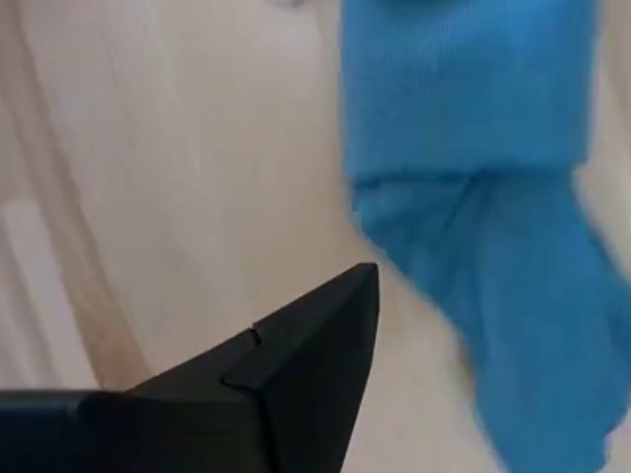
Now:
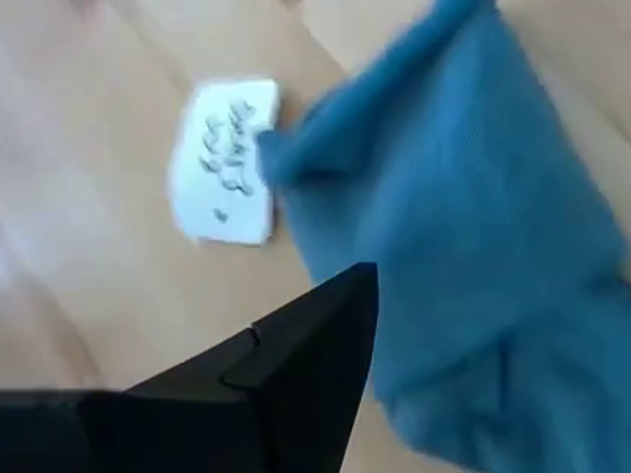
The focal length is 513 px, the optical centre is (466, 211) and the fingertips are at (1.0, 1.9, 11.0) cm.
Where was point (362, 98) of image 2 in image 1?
out of view
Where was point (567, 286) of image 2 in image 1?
[536, 162]
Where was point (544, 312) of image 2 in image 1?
[512, 170]
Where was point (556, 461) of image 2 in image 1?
[464, 285]
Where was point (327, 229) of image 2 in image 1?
[381, 23]
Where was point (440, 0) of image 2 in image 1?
out of view
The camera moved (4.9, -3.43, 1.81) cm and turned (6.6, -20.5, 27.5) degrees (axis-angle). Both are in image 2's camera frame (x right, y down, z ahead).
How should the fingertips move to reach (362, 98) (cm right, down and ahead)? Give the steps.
Same point in image 1: out of view, so can't triangulate
Depth ≈ 12.7 cm
Right of the camera = (x − centre x) × depth / focal length = (362 − 466) × 12.7 / 513 = -2.6 cm
Down from the camera = (y − centre y) × depth / focal length = (98 − 211) × 12.7 / 513 = -2.8 cm
From the fingertips = (right, down, depth) − fingertips = (-2.6, -2.8, 12.7) − (1.0, 1.9, 11.0) = (-3.6, -4.7, 1.7) cm
Between the fingers? no
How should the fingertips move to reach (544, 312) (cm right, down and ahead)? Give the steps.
Same point in image 1: (512, 170)
Lens distortion: small
Corrected for the turn = (512, 170) rotated by (-6.6, 20.5, -27.5) degrees = (691, 162)
Disparity in y = 162 − 312 = -150 px
Pixels from centre = 162 − 211 = -49 px
Depth = (focal length × move down − pixels from centre × move ahead) / disparity = (513 × (-3.43) − (-49) × 1.81) / (-150) = (-1759.59 − (-88.69)) / (-150) = -1670.9 / (-150) = 11.1 cm
Right of the camera = (x − centre x) × depth / focal length = (544 − 466) × 11.1 / 513 = 1.7 cm
Down from the camera = (y − centre y) × depth / focal length = (312 − 211) × 11.1 / 513 = 2.2 cm
From the fingertips = (right, down, depth) − fingertips = (1.7, 2.2, 11.1) − (1.0, 1.9, 11.0) = (0.7, 0.3, 0.1) cm
Between the fingers? yes
